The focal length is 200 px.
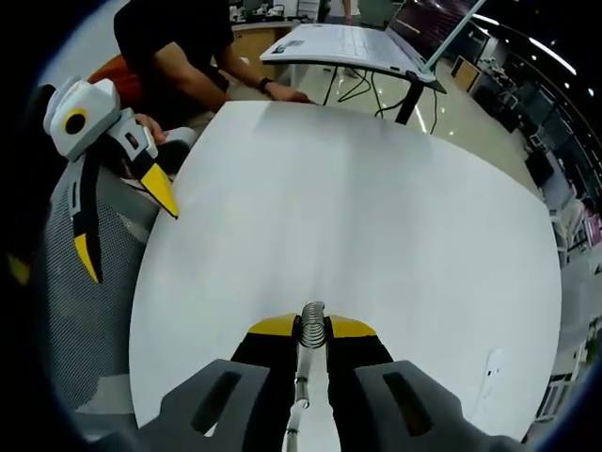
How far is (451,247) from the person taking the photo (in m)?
0.25

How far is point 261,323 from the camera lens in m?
0.09

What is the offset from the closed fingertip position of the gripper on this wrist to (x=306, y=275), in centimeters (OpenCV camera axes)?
(-0.7, -1.0, 9.9)

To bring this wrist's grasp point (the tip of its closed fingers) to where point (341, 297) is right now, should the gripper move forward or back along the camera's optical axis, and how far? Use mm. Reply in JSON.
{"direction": "forward", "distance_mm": 91}

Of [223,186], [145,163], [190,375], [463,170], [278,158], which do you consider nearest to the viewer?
[145,163]

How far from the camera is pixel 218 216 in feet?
0.81

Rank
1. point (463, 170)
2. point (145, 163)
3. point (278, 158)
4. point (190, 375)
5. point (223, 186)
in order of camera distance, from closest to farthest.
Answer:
point (145, 163) < point (190, 375) < point (223, 186) < point (278, 158) < point (463, 170)

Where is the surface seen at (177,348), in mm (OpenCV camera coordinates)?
(-163, 148, 174)

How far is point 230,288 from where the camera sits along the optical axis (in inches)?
8.34

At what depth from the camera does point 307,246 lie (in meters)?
0.24

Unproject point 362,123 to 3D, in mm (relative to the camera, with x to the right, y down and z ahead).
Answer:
(104, -205, 337)

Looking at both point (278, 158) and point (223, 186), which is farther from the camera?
point (278, 158)

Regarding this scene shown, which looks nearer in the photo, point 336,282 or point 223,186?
point 336,282

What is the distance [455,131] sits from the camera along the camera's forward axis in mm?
1628

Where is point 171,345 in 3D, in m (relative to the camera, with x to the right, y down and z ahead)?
(-0.173, 0.145, 0.175)

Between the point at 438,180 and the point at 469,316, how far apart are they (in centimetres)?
24.0

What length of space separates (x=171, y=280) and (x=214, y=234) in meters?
0.09

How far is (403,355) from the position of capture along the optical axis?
189 mm

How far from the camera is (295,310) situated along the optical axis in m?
0.21

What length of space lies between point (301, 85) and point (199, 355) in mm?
2253

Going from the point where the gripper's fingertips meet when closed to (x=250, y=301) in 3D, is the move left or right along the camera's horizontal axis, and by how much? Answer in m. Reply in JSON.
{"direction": "left", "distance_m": 0.070}

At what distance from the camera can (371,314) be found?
20.9cm

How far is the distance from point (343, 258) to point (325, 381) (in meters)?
0.15

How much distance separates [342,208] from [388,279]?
109 millimetres

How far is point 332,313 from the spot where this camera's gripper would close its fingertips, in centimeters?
9.2

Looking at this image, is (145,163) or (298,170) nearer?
(145,163)

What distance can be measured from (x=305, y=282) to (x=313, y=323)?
0.378ft
